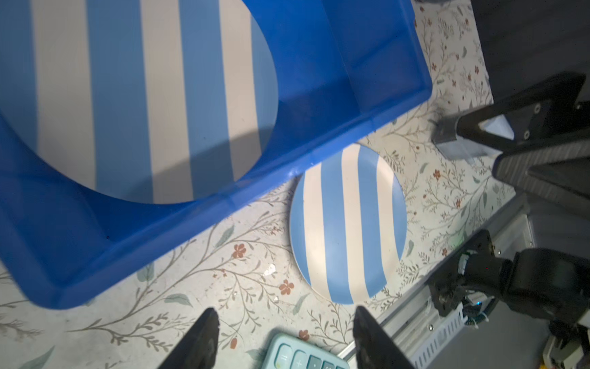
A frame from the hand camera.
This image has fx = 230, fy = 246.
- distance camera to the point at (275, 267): 27 cm
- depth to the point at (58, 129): 15 cm
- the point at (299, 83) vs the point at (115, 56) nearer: the point at (115, 56)
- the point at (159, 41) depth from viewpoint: 19 cm
